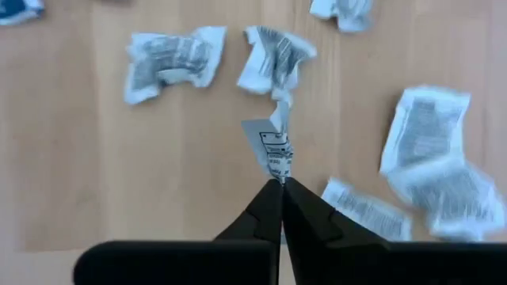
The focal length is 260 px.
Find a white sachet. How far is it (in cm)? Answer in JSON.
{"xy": [175, 59], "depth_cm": 13.4}
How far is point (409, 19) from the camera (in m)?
0.153
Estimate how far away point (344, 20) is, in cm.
14.5
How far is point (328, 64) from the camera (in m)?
0.151
